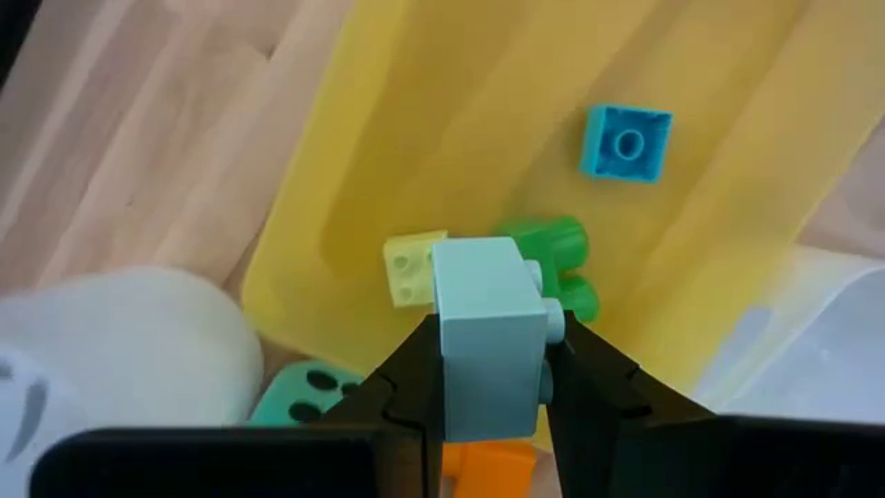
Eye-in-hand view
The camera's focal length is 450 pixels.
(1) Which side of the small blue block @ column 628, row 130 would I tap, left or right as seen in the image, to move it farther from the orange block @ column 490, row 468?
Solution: Left
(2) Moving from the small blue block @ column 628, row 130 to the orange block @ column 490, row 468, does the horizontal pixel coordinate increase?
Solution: No
